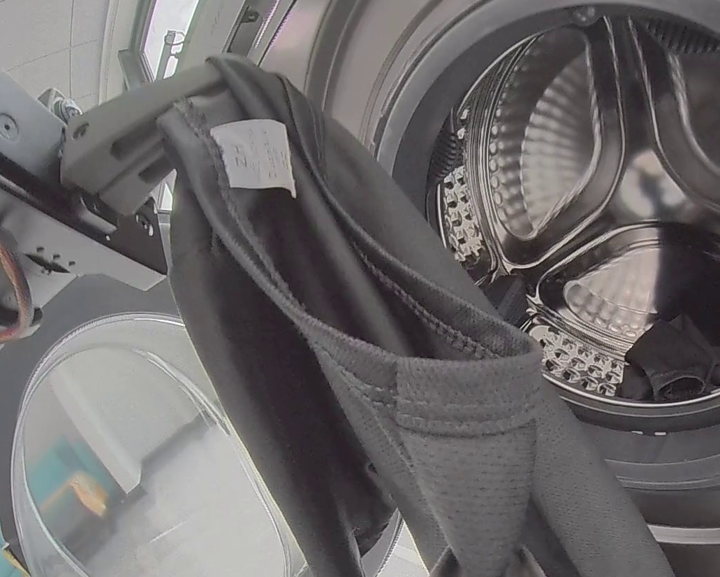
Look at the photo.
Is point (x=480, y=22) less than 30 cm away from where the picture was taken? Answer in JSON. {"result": true}
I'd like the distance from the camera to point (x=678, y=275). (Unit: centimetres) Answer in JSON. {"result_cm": 34.9}
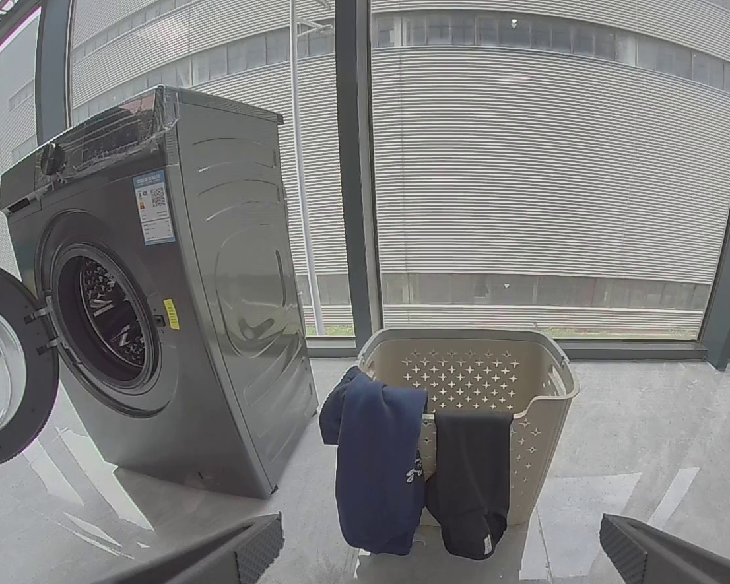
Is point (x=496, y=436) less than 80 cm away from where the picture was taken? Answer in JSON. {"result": true}
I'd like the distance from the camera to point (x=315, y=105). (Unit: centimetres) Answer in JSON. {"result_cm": 115.3}
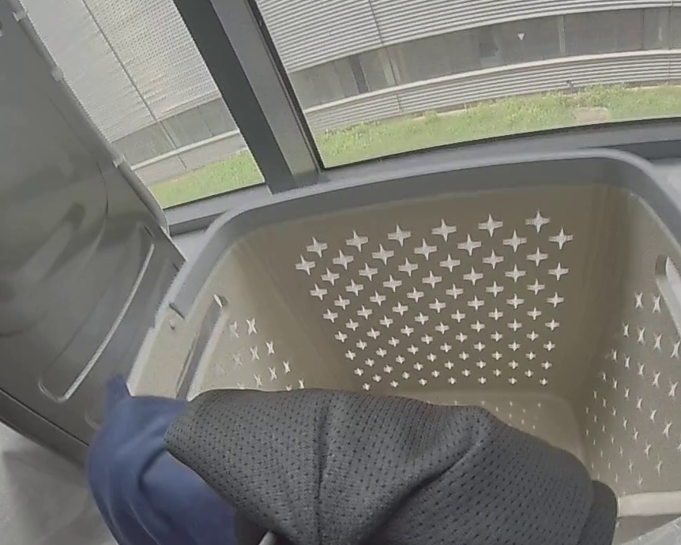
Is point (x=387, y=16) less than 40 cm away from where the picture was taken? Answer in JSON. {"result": false}
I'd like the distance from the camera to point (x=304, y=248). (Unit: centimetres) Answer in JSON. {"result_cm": 40.0}
